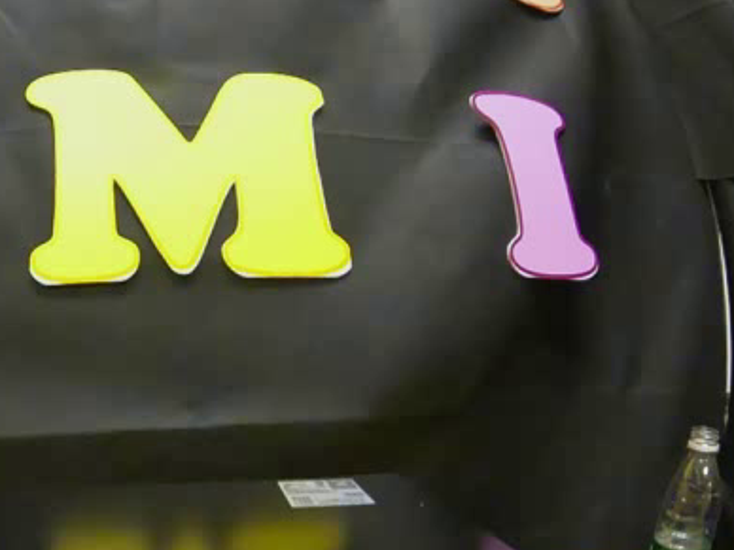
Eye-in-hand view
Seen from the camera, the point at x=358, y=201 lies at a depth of 64.2 cm.
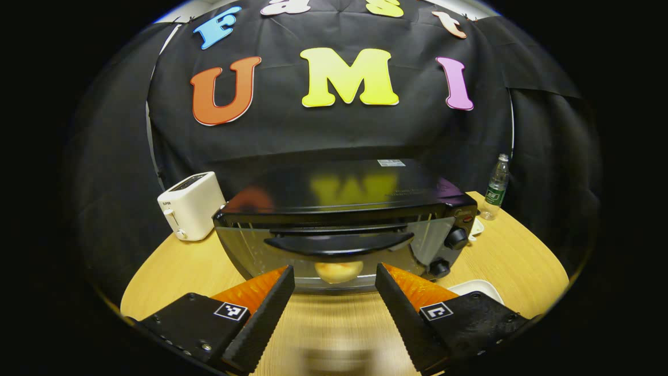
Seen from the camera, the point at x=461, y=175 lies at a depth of 62.7 cm.
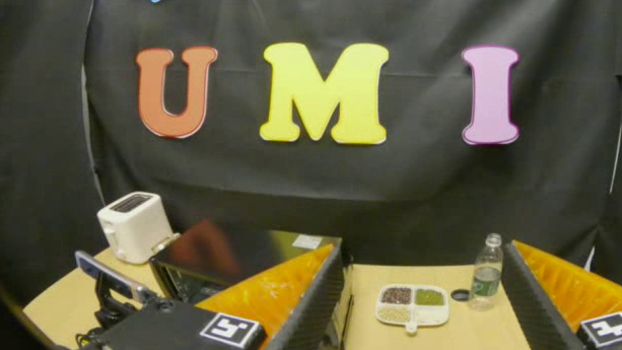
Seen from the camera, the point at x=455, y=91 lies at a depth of 76.6 cm.
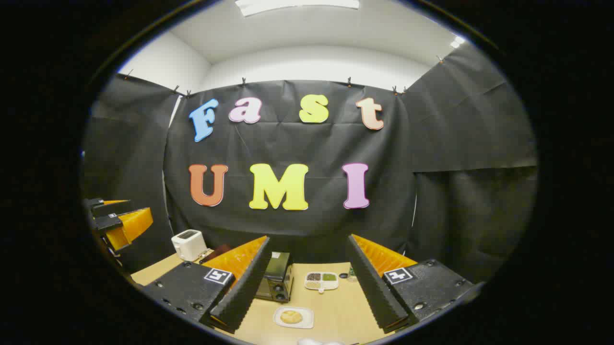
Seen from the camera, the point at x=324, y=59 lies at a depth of 105.1 cm.
